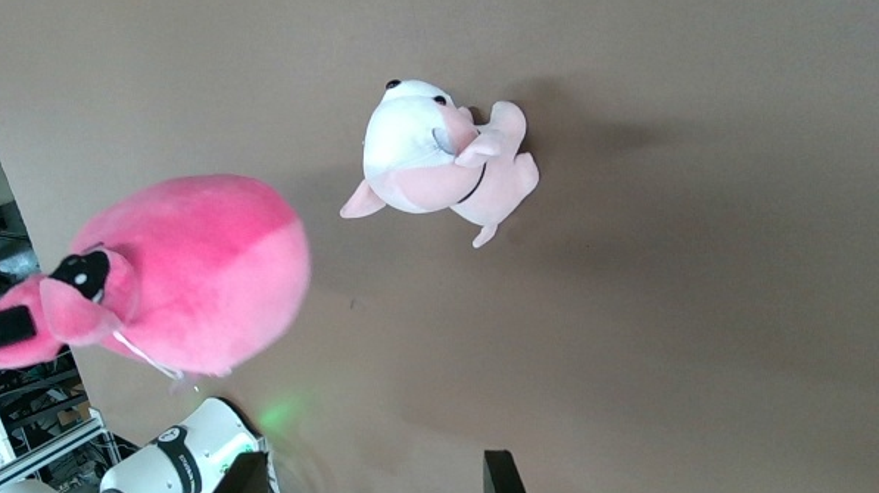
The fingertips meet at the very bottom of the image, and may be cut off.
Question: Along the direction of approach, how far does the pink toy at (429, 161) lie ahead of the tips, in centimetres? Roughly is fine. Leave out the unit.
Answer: 31

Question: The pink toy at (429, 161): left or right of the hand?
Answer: right

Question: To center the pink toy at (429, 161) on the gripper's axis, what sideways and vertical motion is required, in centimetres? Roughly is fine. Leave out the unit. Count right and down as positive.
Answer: 3, -11

